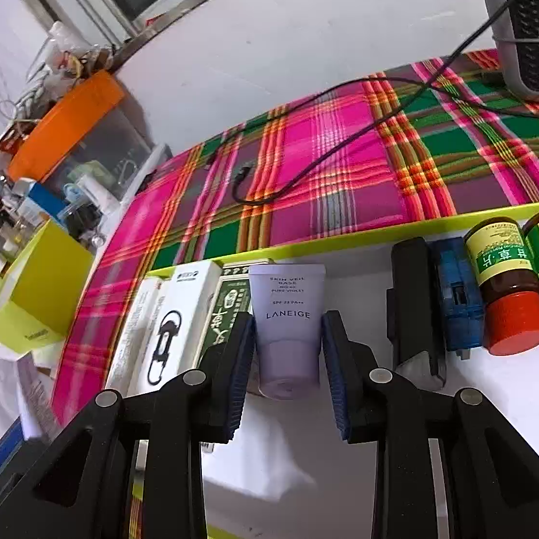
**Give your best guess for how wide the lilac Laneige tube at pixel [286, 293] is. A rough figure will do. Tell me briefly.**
Just about 24 mm.

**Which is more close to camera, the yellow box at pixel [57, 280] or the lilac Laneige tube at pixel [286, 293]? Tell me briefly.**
The lilac Laneige tube is closer.

